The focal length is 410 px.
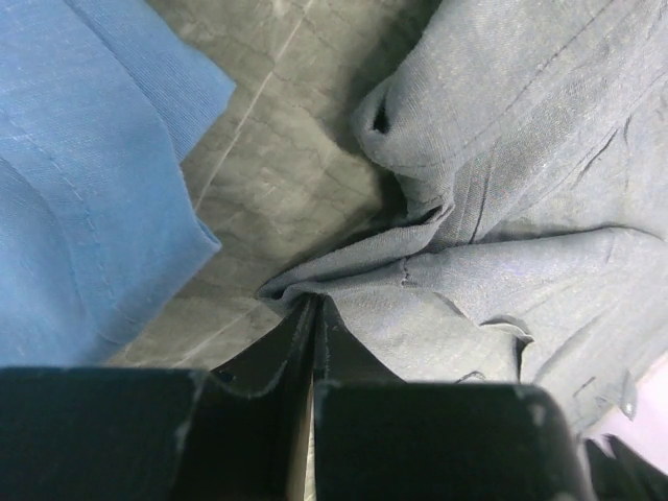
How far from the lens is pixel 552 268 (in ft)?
0.650

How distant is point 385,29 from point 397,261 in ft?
0.258

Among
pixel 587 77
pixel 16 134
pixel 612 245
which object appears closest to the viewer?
pixel 16 134

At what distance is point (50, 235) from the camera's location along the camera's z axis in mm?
76

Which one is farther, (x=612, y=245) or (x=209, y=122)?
(x=612, y=245)

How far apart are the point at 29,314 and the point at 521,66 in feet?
0.402

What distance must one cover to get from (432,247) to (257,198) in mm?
79

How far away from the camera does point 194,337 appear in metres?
0.136

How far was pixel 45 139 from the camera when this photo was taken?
69 millimetres

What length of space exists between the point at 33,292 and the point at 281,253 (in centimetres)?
7.1

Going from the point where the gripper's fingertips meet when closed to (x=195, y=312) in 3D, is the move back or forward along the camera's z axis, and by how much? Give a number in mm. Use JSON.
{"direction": "back", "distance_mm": 19}

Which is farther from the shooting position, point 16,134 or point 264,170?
point 264,170

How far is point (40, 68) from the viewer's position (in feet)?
0.209

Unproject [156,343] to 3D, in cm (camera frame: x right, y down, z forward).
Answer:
(-5.6, 2.9, 13.0)

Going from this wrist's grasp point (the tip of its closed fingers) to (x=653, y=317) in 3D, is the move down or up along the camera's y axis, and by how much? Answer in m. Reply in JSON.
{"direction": "down", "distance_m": 0.050}

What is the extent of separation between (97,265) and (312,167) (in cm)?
6.6

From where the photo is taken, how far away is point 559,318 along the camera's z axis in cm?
26.3

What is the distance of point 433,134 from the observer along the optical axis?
0.331ft

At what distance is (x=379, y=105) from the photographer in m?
0.104

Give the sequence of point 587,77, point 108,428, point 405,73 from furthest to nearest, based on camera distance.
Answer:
point 587,77
point 405,73
point 108,428

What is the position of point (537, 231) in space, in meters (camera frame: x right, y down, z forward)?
(0.101, -0.011, 0.201)

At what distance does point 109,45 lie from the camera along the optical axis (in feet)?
0.224

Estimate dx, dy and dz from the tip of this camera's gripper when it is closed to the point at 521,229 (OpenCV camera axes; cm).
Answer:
(9.6, -2.9, 4.5)

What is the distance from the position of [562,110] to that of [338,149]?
0.086 m

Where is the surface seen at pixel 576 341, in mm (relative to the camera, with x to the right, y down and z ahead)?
(194, 70, 322)

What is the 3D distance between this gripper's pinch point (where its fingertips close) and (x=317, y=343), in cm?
5.0

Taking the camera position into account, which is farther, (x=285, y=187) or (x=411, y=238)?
(x=411, y=238)
